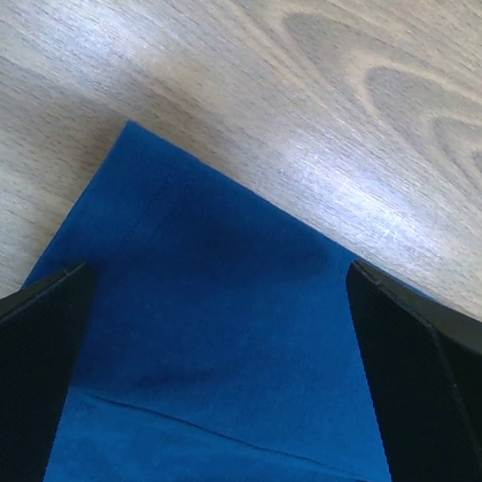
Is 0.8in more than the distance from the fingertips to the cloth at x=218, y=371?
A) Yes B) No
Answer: B)
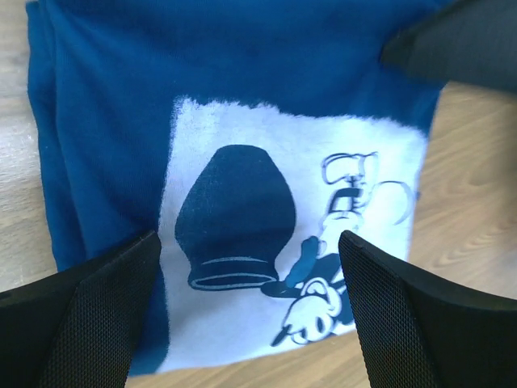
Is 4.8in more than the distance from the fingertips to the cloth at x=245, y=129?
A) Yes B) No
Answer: A)
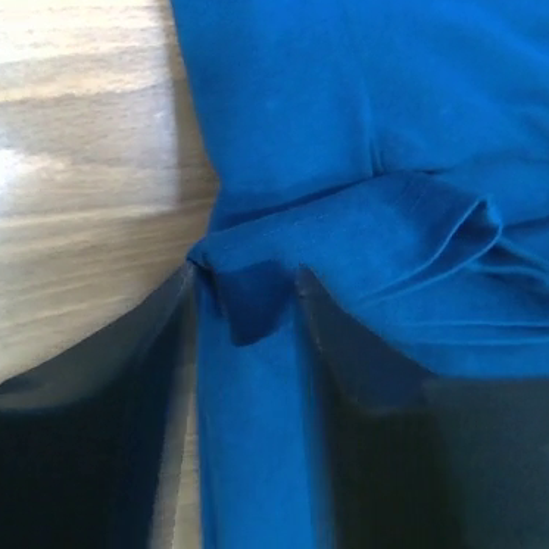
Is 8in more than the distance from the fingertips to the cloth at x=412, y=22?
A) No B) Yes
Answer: B)
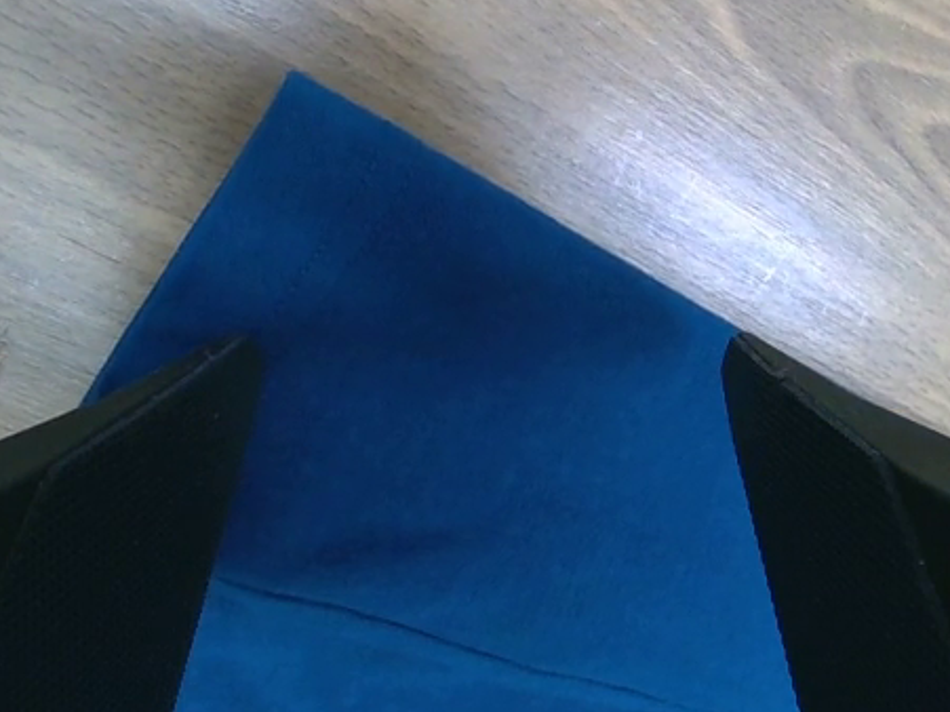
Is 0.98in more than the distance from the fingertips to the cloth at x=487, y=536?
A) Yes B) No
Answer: B)
